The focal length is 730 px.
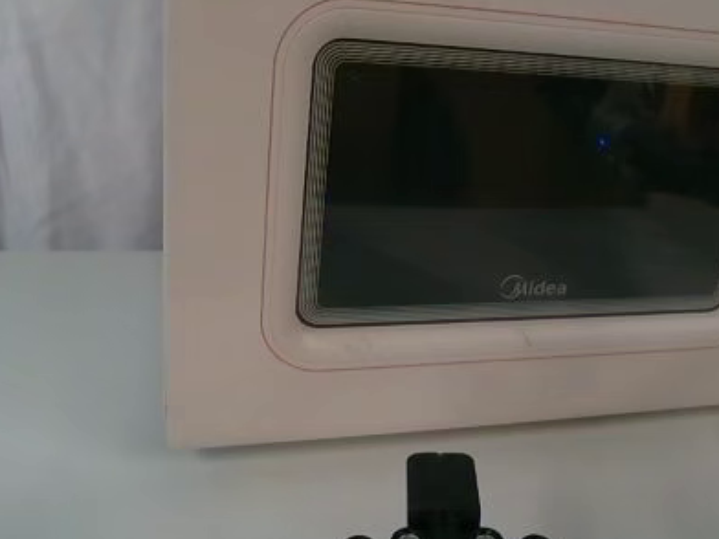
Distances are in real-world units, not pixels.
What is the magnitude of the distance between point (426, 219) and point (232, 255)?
84mm

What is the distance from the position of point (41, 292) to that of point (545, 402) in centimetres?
33.0

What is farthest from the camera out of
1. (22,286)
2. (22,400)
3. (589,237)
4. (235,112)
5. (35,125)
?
(35,125)

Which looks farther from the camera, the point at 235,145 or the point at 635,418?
the point at 635,418

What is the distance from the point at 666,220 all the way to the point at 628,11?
111 millimetres

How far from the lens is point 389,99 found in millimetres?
283

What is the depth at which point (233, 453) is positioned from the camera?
0.353 metres

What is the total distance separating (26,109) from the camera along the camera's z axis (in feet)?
1.846

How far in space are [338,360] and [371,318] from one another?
2.4cm

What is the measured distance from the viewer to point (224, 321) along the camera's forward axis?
30.6 cm

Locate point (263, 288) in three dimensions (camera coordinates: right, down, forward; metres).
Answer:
(-0.039, 0.007, 0.304)

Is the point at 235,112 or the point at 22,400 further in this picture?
the point at 22,400

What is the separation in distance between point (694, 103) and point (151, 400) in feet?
0.997

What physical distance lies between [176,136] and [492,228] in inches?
5.60

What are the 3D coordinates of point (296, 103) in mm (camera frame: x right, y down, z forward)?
(-24, -63, 271)

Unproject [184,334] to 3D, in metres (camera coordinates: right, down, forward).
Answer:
(-0.071, 0.026, 0.305)

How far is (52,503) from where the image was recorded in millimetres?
317

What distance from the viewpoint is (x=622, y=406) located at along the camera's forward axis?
38.5 centimetres

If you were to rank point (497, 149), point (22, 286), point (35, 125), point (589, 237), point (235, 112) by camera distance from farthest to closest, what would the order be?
1. point (35, 125)
2. point (22, 286)
3. point (589, 237)
4. point (497, 149)
5. point (235, 112)

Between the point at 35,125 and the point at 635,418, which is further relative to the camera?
the point at 35,125

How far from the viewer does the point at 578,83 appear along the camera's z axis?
0.299 meters

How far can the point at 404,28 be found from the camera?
0.266 meters

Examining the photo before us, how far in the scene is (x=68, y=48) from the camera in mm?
550
